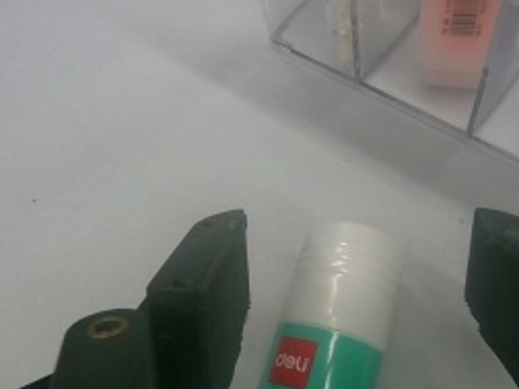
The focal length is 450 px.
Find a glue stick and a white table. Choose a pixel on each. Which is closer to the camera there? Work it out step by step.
Glue stick: pixel (324, 361), depth ≈ 9.2 cm
White table: pixel (46, 155), depth ≈ 15.4 cm
Depths: 9.2 < 15.4
Closer to the camera: glue stick
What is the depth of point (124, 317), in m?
0.069
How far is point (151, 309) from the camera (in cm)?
7.0
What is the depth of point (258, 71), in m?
0.160
